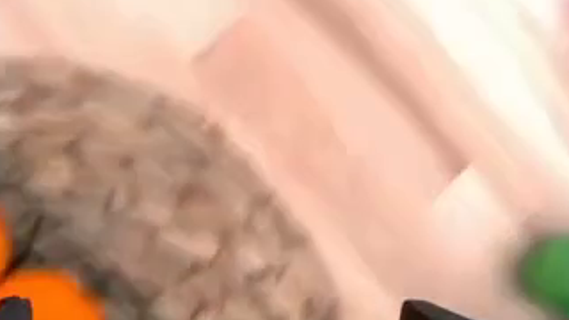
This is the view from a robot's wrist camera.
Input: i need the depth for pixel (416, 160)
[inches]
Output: 14.0
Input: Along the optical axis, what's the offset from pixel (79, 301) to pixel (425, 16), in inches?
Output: 7.2
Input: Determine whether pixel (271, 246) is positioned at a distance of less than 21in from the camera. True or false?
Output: true
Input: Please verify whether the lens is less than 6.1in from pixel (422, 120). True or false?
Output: false
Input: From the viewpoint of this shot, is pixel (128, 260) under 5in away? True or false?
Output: false
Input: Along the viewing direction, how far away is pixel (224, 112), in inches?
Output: 12.6
